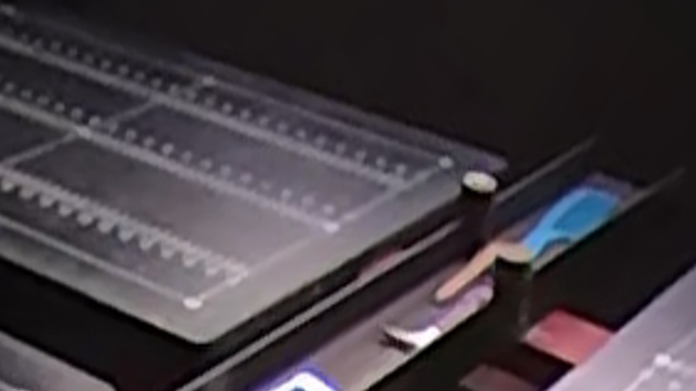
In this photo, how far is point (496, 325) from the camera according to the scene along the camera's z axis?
44.36 inches

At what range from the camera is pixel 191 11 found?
1.69m

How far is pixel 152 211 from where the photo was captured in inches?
48.29

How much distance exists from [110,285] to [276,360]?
163mm

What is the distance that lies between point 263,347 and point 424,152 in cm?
33.5

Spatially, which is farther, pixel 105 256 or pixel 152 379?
pixel 105 256

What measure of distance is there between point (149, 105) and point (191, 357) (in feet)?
1.33

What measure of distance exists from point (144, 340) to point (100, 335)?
3.1 cm

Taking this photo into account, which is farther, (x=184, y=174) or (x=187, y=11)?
(x=187, y=11)

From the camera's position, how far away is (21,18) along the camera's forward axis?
151.5 centimetres

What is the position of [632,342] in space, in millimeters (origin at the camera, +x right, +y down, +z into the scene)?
(183, 95, 1098)

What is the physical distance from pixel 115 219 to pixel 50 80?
0.30m

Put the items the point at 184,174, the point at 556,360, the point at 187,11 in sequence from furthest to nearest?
the point at 187,11
the point at 184,174
the point at 556,360

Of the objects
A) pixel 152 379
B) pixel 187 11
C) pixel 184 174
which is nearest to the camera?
pixel 152 379

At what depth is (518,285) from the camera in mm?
1102

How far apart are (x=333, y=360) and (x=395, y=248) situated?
16.0cm

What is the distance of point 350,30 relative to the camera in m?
1.58

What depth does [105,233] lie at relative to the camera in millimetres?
1186

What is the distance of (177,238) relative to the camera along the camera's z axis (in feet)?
3.87

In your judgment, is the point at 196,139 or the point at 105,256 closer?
the point at 105,256

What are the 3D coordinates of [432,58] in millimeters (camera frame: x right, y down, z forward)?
(72, -117, 1468)

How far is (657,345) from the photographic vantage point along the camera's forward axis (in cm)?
110.4

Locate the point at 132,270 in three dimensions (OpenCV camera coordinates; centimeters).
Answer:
(-14.5, 5.1, 114.7)
